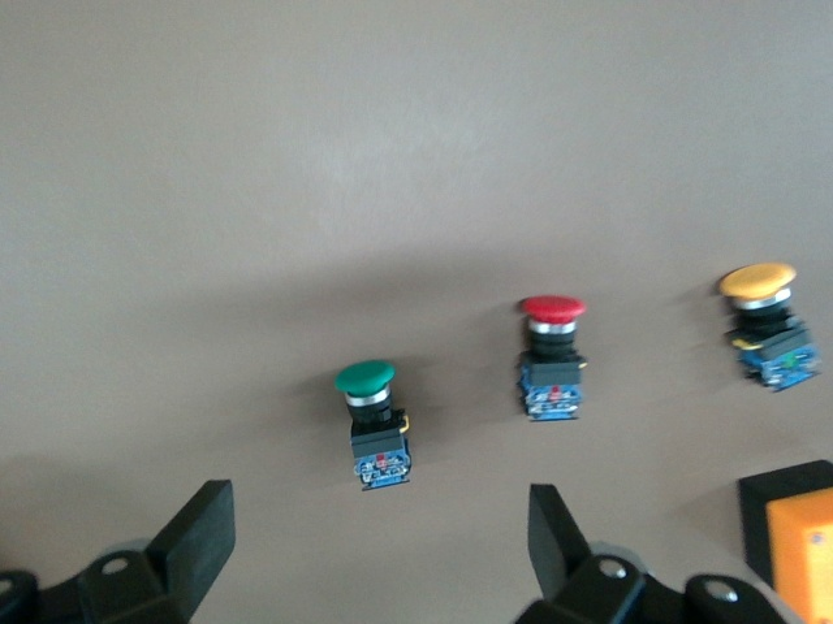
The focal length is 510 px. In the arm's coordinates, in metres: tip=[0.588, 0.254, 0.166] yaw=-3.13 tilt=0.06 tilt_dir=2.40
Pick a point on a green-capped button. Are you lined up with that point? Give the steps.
Green-capped button: pixel (366, 377)
Going straight down, the gripper lands at: (390, 366)
Offset right in the image ≈ -0.015 m
Offset up in the image ≈ -0.005 m
Image right, in the arm's axes = (cos(yaw), sin(yaw)) = (cos(-3.13), sin(-3.13)) = (-1.000, -0.012)
Image up, in the arm's axes = (-sin(yaw), cos(yaw)) = (0.012, -1.000)
Move = offset right · image right + offset up · image up = -0.015 · (-1.000, -0.012) + (-0.005) · (0.012, -1.000) = (0.015, 0.005) m
Goal = tip + move = (0.588, 0.254) + (0.015, 0.005) = (0.603, 0.259) m
Length of the move = √(0.015² + 0.005²) = 0.016 m
Lined up (within 0.02 m)? 0.016 < 0.02, so yes
